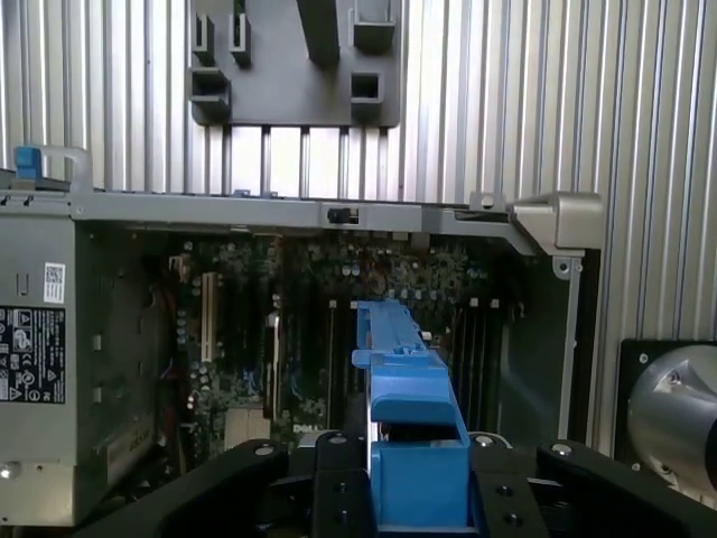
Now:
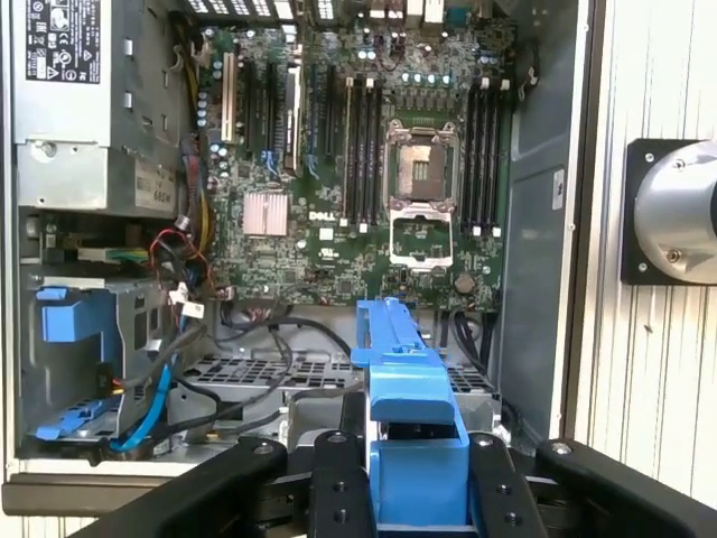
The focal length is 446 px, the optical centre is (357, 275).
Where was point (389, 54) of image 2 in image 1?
[374, 266]
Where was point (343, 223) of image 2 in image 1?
hidden
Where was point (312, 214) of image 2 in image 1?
[295, 427]
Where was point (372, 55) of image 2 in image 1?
[356, 272]
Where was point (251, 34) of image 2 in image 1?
[231, 246]
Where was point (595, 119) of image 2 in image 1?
[583, 432]
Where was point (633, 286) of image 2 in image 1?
hidden
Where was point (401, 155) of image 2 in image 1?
hidden
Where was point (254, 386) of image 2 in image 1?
out of view
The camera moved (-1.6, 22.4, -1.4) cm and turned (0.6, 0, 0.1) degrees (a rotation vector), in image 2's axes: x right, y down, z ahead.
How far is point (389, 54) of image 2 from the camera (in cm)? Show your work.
Match in image 1: (374, 266)
Lens distortion: small
With the camera's turn undone = (374, 266) rotated by (-0.6, 0, -0.1) degrees = (374, 271)
Disparity in y = 271 − 54 = 217 px
Pixels from centre = 271 − 275 = -4 px
Depth = (focal length × move down − pixels from centre × move ahead) ÷ disparity = (446 × 22.4 − (-4) × (-1.4)) ÷ 217 = (9990.4 − 5.6) ÷ 217 = 9984.8 ÷ 217 = 46.0 cm
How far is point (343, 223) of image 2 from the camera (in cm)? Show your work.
Match in image 1: hidden, so can't triangulate
Estimated depth ≈ 44.7 cm
